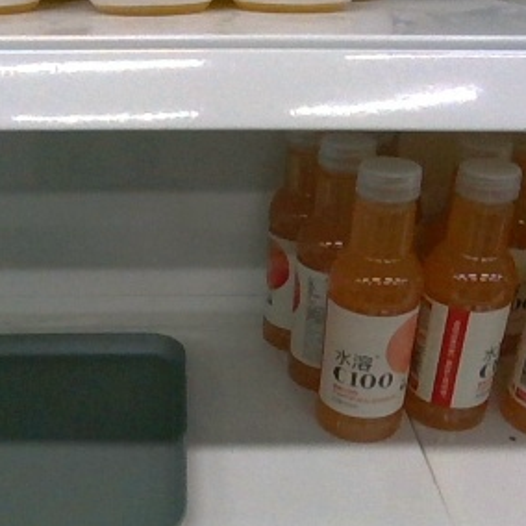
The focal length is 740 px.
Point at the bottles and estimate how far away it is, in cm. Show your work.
Location: (486, 302)
Endpoints: (448, 429), (487, 154)
Span in pixels = √((487 − 448)² + (429 − 154)²) = 278 px
Actual span ≈ 19.5 cm
Depth = focal length × actual span / span in pixels = 740 × 19.5 / 278 = 51.9 cm
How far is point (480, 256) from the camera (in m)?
0.50
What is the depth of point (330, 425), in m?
0.54
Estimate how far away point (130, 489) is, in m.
0.48
